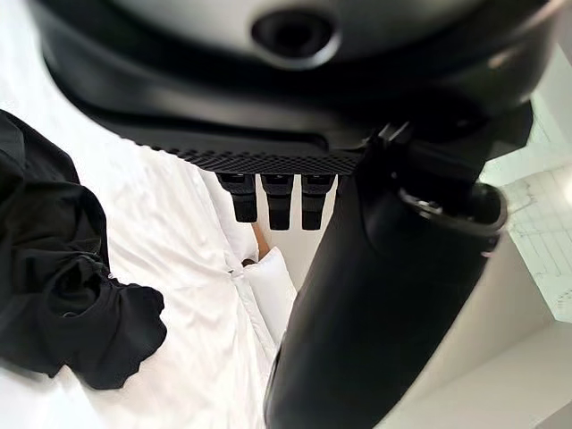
Question: From the camera, how far is the spot at pixel (49, 267)? (in centimeters) Digits only.
Answer: 28.1

Question: Please report the distance between the lens and the spot at pixel (256, 114). (in centimeters) Digits only.
Answer: 5.3

Question: From where the camera sits, does the spot at pixel (299, 136) lie nearer than the spot at pixel (88, 399)? Yes or no?
Answer: Yes.

Question: Next: the spot at pixel (323, 187) or the spot at pixel (373, 291), which is closer to the camera?
Answer: spot at pixel (373, 291)

